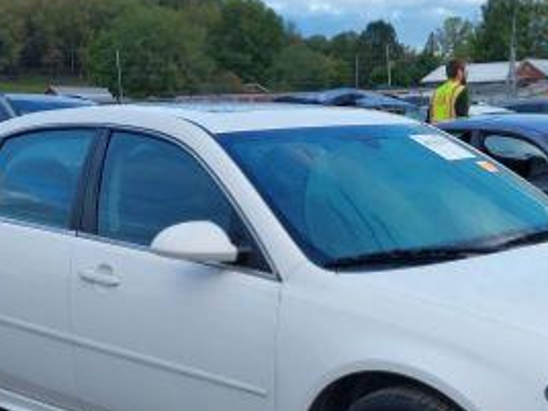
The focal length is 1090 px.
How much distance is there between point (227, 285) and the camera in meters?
3.79

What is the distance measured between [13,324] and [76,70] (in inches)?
1618

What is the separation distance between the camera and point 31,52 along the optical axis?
145ft

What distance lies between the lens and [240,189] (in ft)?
12.8

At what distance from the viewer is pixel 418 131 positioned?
15.1 ft

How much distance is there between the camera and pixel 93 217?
14.7 feet

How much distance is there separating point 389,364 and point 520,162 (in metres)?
4.57

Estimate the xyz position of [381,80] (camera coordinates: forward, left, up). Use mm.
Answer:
(78860, -7720, 8898)

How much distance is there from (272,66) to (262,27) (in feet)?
12.8

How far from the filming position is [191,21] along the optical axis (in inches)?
2180

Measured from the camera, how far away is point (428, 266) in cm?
357

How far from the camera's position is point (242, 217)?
3845 millimetres

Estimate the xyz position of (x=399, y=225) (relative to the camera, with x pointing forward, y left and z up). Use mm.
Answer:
(3855, -445, -71)

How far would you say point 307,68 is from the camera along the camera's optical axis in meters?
61.6

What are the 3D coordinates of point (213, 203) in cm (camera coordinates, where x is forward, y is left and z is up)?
(400, 21, 0)
